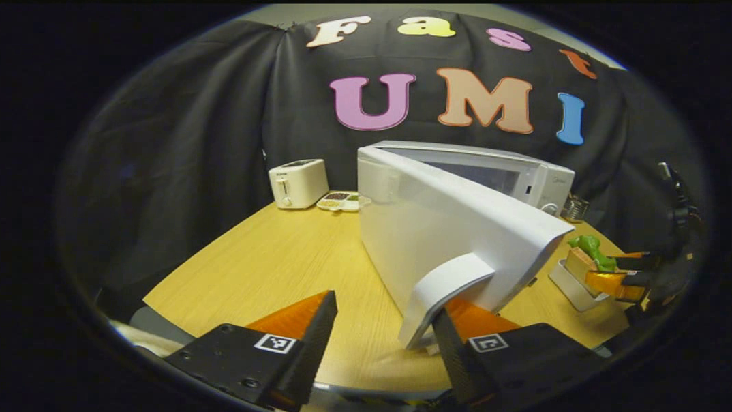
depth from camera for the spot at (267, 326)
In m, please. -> 0.089 meters
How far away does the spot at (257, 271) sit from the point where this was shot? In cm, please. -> 35.2 centimeters
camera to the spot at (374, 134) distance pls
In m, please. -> 0.720 meters
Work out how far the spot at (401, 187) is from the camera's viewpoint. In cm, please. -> 21.3 centimeters
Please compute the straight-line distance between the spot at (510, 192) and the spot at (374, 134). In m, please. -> 0.504 meters
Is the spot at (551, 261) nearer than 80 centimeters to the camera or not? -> yes
